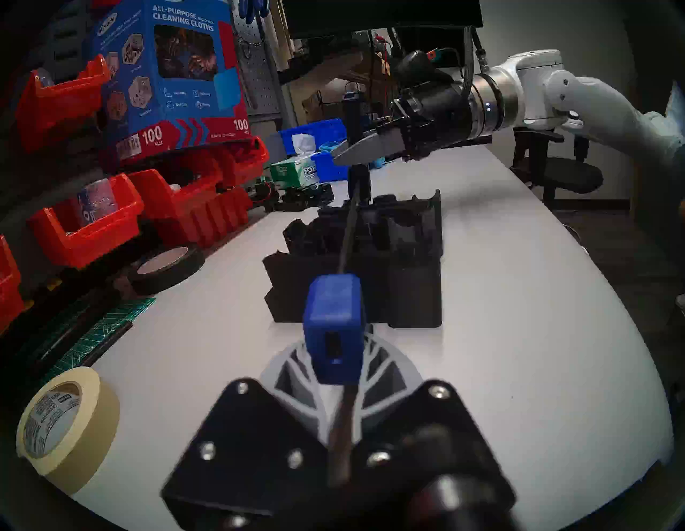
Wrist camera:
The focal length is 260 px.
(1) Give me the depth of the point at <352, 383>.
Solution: 113 millimeters
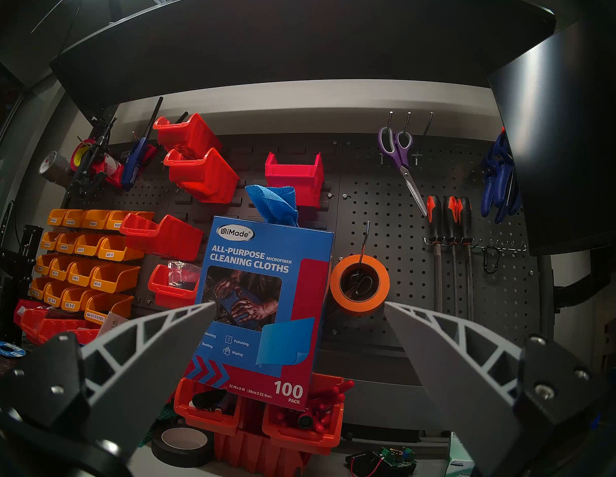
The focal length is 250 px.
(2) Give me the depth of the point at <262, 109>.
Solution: 840 millimeters
